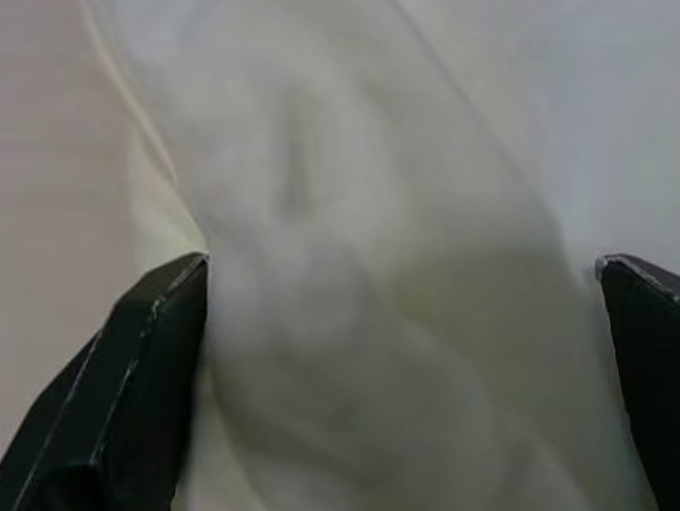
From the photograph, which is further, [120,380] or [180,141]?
[180,141]

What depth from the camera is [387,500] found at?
3.49 inches

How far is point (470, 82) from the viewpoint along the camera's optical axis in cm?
11.0

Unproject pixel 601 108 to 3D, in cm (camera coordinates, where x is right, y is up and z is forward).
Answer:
(4.9, 2.8, 11.7)

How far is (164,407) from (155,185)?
5.2 cm

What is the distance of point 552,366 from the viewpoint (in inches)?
3.71

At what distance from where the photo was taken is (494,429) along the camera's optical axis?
0.090 meters

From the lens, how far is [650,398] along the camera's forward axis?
0.084 meters

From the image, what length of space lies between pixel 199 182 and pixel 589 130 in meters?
0.068

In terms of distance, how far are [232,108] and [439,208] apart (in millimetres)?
37

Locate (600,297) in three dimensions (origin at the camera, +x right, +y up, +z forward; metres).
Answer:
(0.040, -0.006, 0.098)

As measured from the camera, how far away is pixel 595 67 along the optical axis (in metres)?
0.120

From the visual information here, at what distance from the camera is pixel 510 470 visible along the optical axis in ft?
0.288

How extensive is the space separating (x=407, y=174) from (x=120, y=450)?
5.5cm

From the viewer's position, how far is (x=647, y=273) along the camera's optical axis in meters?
0.089

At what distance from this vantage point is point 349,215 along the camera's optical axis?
0.096 meters

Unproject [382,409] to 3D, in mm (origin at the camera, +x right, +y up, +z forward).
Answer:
(6, -21, 89)

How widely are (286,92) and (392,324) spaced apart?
4.1cm

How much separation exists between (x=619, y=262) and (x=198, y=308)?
62 mm
